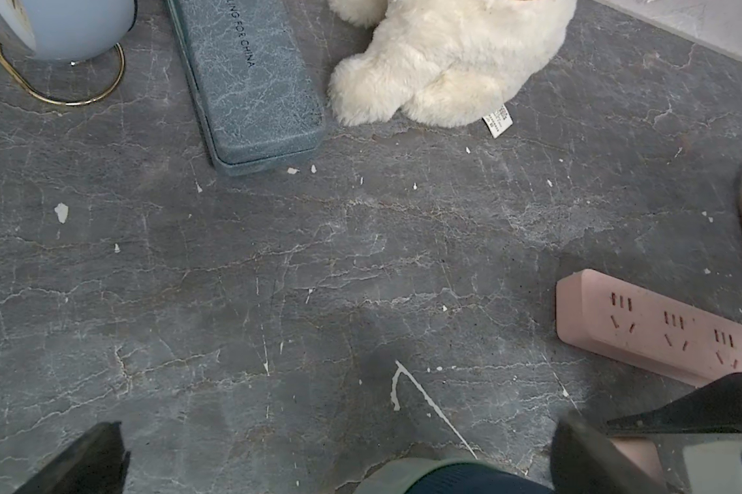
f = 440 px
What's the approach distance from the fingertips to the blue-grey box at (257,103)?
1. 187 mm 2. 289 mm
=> 1.
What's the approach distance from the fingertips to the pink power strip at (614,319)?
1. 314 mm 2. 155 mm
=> 2.
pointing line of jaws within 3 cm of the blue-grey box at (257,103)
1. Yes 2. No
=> 2.
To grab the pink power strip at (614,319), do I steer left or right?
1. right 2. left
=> 1.
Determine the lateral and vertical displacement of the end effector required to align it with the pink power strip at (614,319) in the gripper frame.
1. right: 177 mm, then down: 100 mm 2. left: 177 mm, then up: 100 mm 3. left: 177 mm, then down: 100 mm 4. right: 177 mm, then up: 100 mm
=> 1.
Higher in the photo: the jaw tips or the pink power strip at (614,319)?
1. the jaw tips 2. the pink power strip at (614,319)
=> 2.
